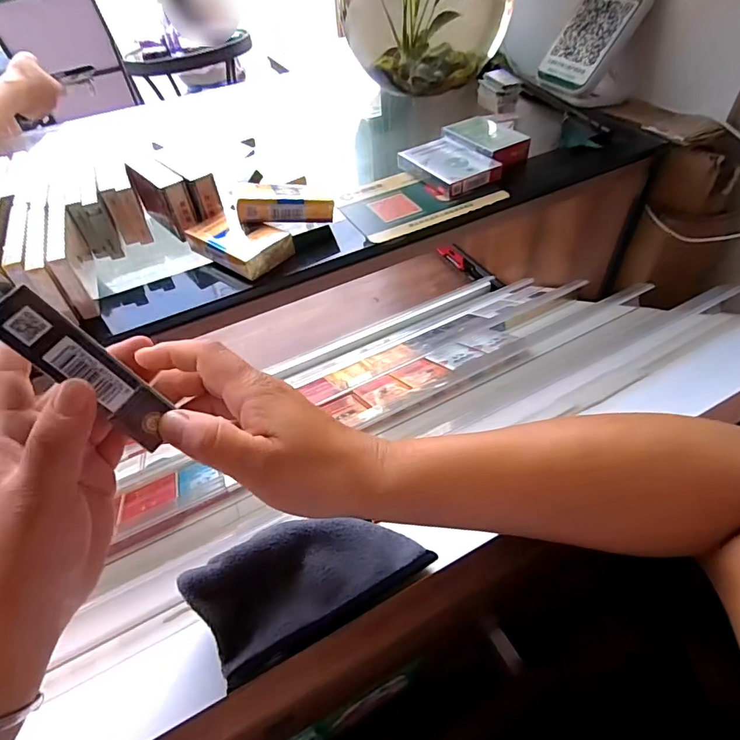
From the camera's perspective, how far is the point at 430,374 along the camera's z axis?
0.573m

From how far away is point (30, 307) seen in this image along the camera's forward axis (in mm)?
191

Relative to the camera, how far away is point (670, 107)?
0.624 m

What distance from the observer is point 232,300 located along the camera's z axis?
398 millimetres

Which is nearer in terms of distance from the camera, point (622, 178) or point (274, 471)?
point (274, 471)

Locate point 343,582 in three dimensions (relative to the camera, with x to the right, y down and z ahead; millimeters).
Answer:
(-16, 126, 278)

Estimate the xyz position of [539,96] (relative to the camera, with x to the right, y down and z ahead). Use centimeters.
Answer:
(24.4, -39.3, 67.2)

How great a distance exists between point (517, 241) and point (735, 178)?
320mm

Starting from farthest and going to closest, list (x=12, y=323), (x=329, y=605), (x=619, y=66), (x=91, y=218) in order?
(x=619, y=66)
(x=91, y=218)
(x=329, y=605)
(x=12, y=323)

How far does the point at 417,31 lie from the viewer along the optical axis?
70.3cm

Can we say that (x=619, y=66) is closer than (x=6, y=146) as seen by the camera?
Yes

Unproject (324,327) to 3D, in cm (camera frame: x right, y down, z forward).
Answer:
(-9.5, -8.9, 98.4)

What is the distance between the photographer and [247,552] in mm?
290

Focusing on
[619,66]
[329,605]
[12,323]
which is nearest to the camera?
[12,323]

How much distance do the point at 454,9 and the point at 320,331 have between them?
1.922 feet

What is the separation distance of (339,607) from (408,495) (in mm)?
85

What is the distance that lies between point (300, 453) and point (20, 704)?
0.161m

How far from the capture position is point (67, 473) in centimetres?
19.7

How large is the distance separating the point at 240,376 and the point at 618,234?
60.2 cm

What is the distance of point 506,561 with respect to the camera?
1.538 feet

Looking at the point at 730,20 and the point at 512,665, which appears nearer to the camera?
the point at 512,665

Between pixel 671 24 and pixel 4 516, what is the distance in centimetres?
82.4

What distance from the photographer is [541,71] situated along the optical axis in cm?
66.4
